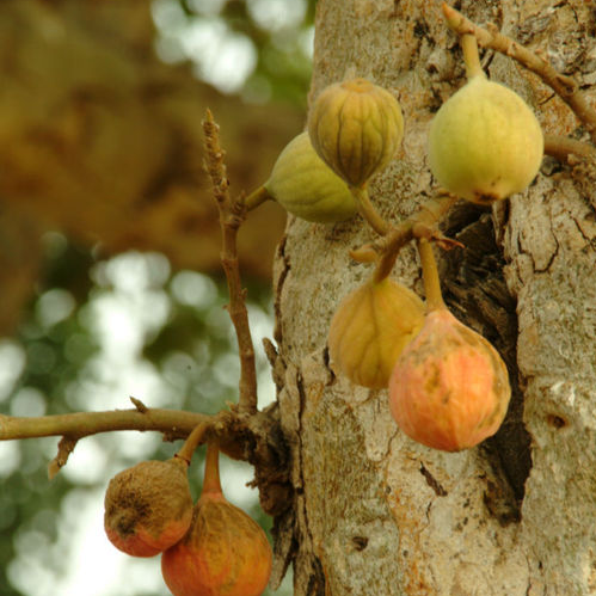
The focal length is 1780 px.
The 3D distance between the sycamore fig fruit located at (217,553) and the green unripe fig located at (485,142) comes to 0.146 m.
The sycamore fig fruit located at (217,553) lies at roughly 0.476 m from the camera.
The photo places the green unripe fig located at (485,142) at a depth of 0.391 m.
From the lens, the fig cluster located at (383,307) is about 0.422 m away.
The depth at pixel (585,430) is 0.428 m.
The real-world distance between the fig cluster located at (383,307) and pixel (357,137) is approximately 0.040 m.
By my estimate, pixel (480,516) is 0.448 m from the camera.
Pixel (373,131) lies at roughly 0.419 m from the camera.
